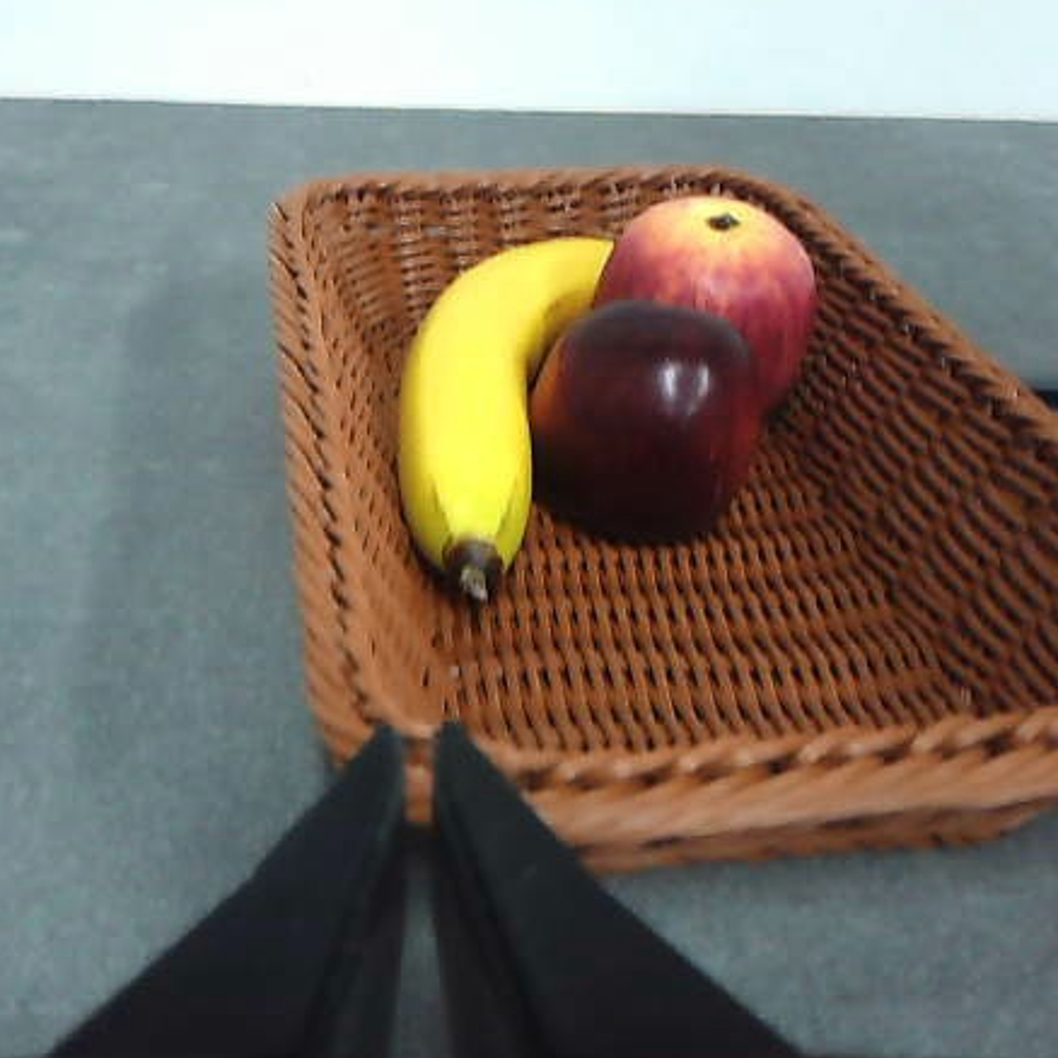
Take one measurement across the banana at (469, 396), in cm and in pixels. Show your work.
Real span: about 4.0 cm
Edge pixels: (402, 375), (527, 414)
Span in the image = sqrt((527 - 402)^2 + (414 - 375)^2) = 131 px
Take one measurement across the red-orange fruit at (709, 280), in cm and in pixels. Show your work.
Real span: about 6.8 cm
Edge pixels: (635, 219), (802, 358)
Span in the image = sqrt((802 - 635)^2 + (358 - 219)^2) = 217 px
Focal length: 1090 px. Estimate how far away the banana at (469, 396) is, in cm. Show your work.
Depth = focal length * real span / span in the image = 1090 * 4.0 / 131 = 33.3 cm
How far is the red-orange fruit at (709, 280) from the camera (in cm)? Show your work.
Depth = focal length * real span / span in the image = 1090 * 6.8 / 217 = 34.2 cm
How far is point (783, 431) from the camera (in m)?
0.366
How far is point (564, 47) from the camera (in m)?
0.685
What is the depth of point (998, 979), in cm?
22.2
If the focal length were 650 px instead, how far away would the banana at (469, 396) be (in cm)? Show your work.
Depth = focal length * real span / span in the image = 650 * 4.0 / 131 = 19.8 cm
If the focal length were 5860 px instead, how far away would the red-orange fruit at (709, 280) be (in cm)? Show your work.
Depth = focal length * real span / span in the image = 5860 * 6.8 / 217 = 183.6 cm
